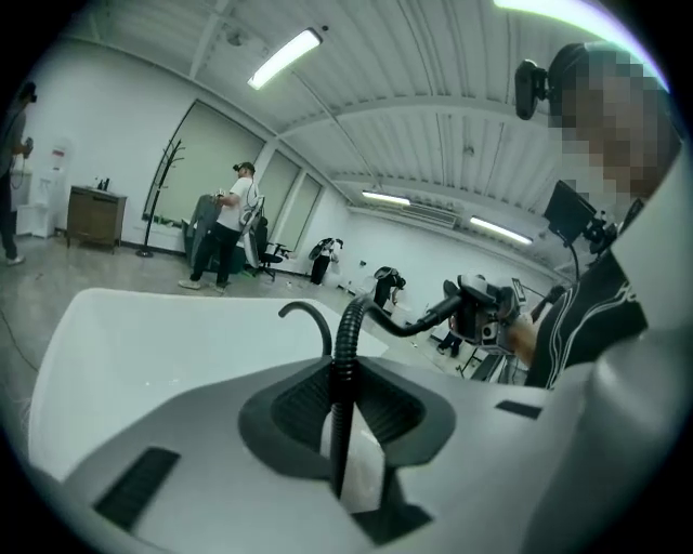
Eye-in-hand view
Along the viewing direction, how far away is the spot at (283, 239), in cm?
Its depth is about 358.1 cm.
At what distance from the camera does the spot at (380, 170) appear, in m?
It's about 2.705 m away.
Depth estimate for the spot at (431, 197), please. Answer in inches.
About 110.1 in.
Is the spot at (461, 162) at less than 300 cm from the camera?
yes
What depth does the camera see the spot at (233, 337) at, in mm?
Approximately 694 mm.
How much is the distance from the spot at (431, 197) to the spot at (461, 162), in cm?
I get 121.0 cm.
